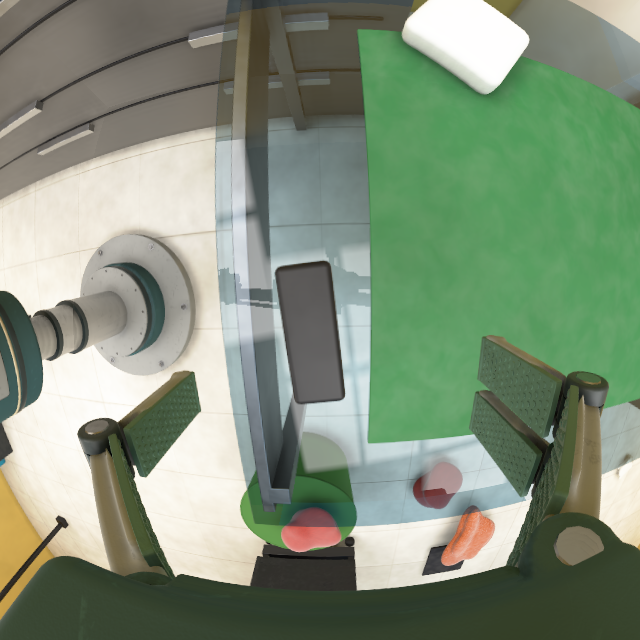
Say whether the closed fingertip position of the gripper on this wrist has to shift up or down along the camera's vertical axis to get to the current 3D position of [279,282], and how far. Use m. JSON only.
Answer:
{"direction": "up", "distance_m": 0.080}

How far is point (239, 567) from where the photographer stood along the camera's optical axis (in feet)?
4.645

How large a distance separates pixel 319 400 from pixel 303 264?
153mm

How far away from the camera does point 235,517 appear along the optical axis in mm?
1309

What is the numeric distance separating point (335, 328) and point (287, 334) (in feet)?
0.170

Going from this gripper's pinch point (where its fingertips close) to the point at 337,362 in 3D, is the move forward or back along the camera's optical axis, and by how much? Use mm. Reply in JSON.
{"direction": "forward", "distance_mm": 169}

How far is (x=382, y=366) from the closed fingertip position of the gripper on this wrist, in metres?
0.187

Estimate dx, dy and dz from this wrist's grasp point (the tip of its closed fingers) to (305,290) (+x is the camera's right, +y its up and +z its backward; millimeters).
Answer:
(-25, 71, -153)

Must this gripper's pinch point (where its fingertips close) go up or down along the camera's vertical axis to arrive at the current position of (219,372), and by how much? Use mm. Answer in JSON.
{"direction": "down", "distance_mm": 159}

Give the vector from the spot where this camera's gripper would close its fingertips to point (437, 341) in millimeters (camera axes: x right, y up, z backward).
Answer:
(124, 16, -169)

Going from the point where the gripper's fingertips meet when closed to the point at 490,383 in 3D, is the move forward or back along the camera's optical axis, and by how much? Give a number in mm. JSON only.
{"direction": "back", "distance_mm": 21}

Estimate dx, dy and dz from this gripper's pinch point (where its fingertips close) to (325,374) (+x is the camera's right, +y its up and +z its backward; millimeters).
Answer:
(-4, -20, -172)

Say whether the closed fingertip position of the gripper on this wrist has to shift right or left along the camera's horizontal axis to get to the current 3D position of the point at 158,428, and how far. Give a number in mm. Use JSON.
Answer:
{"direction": "left", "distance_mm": 85}

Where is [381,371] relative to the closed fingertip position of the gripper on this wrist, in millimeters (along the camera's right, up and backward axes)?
(60, -18, -178)

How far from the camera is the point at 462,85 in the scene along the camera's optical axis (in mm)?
273

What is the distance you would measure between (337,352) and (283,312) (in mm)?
72

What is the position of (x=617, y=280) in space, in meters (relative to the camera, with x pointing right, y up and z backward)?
(0.435, 0.058, -0.310)

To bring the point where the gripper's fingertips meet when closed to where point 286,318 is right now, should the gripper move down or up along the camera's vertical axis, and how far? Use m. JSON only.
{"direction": "up", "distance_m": 0.042}

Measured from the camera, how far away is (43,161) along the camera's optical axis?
81.2 centimetres

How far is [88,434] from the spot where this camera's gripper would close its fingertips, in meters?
0.127
